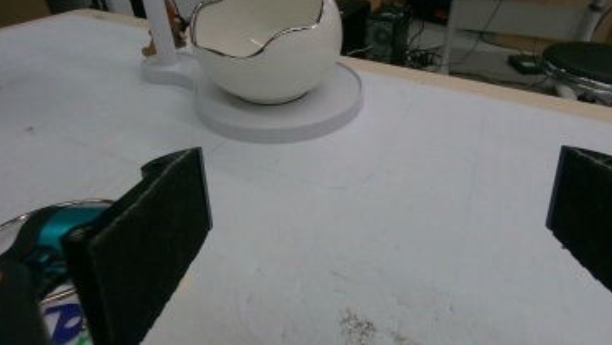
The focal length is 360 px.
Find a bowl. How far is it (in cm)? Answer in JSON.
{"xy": [253, 61], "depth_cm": 27.5}
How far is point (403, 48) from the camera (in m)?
1.88
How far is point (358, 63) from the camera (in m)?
0.47
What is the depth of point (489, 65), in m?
2.09
